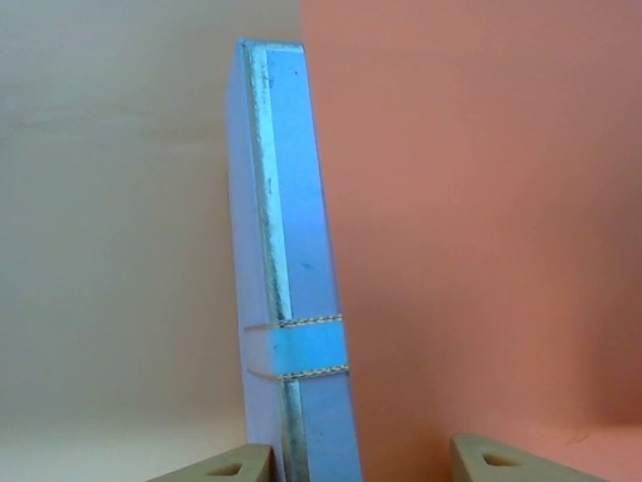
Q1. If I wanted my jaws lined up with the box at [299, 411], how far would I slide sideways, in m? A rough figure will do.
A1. 0.01 meters left.

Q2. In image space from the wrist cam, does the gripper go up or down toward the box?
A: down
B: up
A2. B: up

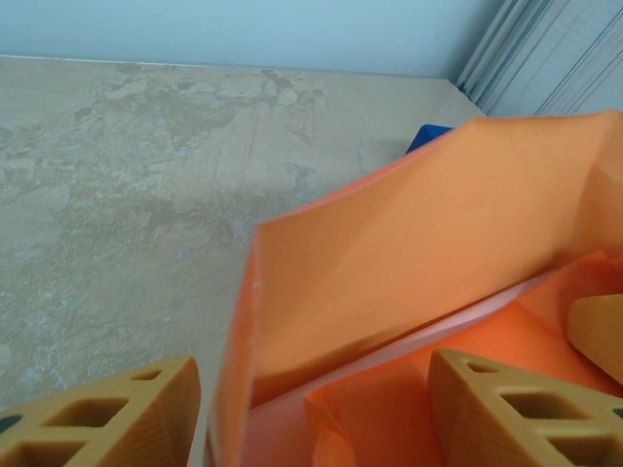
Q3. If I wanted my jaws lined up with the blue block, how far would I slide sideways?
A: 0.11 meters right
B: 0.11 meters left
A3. A: 0.11 meters right

